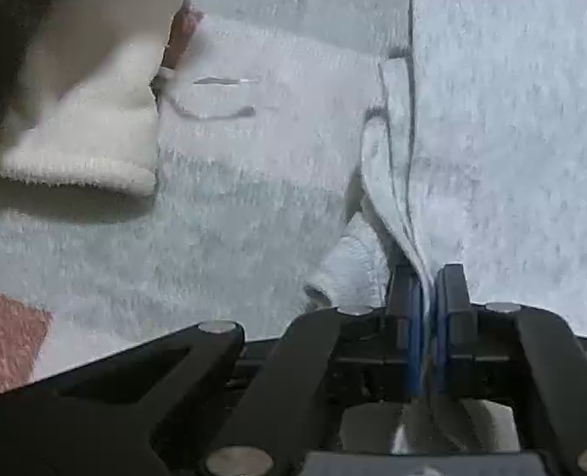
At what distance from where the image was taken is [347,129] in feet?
0.739

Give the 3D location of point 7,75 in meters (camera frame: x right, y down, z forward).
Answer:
(-0.089, -0.045, 0.174)

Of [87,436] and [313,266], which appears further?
[313,266]

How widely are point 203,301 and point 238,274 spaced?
14 mm

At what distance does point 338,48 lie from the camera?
9.71 inches

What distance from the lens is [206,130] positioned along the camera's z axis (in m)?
0.218

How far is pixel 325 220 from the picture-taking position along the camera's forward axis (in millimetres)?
205

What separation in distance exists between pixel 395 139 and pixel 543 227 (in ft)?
0.181

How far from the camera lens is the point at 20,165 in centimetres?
18.2

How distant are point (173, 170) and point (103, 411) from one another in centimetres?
14.3

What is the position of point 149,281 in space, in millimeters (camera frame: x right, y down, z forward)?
(-44, 14, 188)

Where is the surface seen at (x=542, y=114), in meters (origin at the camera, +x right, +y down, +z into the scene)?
(0.081, -0.040, 0.195)

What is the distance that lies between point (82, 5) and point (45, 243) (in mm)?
79

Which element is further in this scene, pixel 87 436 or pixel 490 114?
pixel 490 114

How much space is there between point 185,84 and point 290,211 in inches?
2.59

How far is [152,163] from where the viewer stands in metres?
0.200

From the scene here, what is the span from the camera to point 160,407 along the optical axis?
7.6cm

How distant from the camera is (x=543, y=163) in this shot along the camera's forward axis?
18.9 cm

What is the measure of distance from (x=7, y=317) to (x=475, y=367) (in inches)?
5.31

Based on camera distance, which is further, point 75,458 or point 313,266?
point 313,266

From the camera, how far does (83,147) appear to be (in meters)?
0.188
